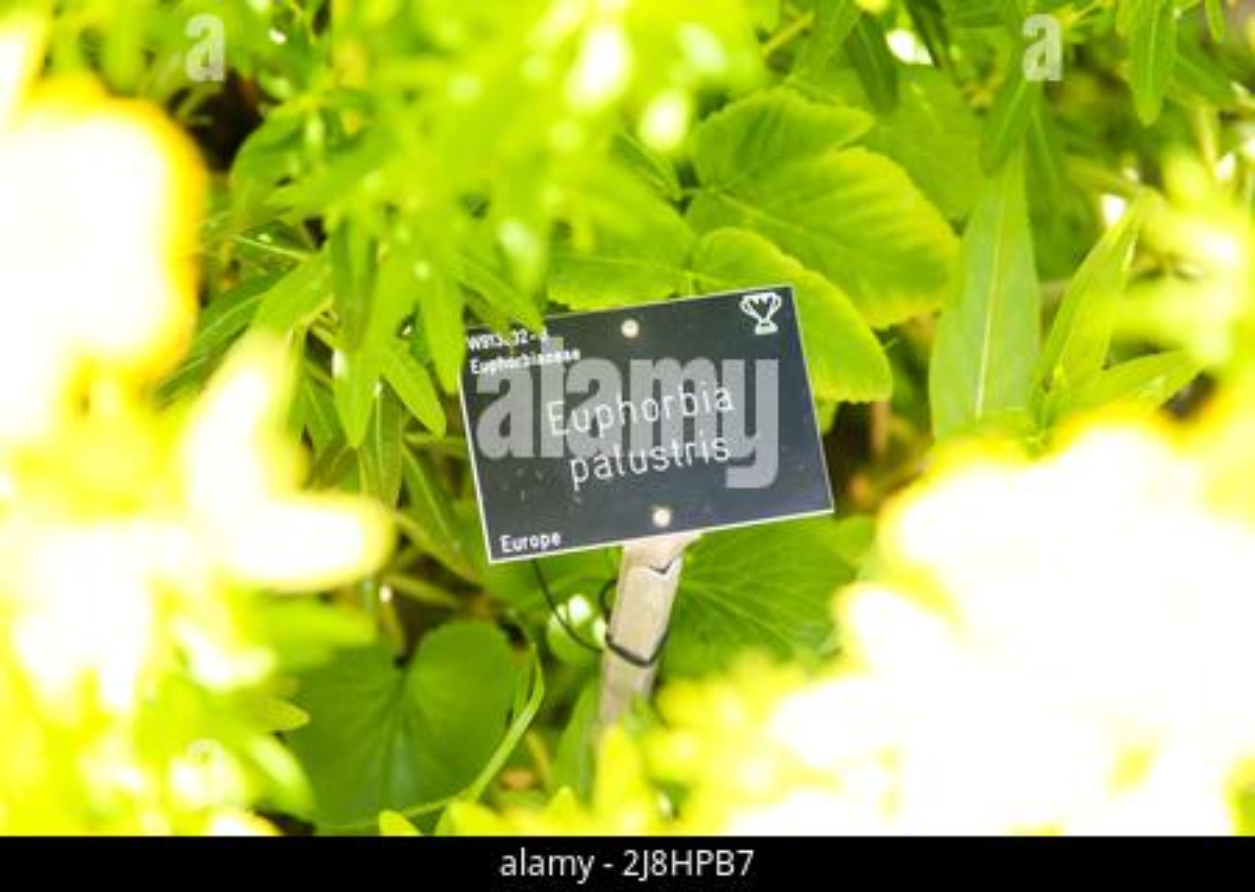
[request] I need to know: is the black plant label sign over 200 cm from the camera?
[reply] No
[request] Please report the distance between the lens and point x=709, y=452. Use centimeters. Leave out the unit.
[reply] 75.3
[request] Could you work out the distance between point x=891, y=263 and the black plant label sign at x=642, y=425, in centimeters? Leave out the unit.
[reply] 10.7
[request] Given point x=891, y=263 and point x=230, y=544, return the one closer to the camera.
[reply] point x=230, y=544
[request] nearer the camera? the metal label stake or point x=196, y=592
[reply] point x=196, y=592
